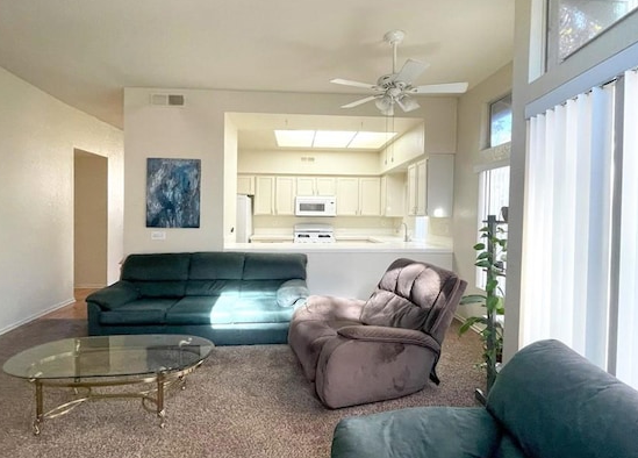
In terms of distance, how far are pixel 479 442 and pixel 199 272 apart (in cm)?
351

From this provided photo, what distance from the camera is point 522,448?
1279mm

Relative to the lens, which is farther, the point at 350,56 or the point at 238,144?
the point at 238,144

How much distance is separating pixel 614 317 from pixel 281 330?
2756 millimetres

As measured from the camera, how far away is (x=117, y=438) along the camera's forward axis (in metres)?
2.13

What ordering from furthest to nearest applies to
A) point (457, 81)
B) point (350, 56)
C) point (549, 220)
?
point (457, 81), point (350, 56), point (549, 220)

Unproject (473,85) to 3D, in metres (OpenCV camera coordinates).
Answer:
(1.80, -1.67, 4.45)

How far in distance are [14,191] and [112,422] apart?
3260mm

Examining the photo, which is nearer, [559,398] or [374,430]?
[559,398]

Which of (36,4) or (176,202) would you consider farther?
(176,202)

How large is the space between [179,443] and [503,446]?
172cm

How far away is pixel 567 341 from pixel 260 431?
70.8 inches

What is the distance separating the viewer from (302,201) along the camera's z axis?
23.2 ft

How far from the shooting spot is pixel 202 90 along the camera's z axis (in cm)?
461

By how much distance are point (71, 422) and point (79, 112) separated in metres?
4.74

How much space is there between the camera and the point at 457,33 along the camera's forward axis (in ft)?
10.6

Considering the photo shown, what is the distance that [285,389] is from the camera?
280cm

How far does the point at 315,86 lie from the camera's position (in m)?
4.50

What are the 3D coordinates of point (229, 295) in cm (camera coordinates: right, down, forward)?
(-99, 74, 404)

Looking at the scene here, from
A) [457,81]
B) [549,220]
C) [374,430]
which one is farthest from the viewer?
[457,81]

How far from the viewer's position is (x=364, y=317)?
3.29 metres

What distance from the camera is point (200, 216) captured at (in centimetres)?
462

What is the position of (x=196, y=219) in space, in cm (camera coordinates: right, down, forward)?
(-153, -12, 461)
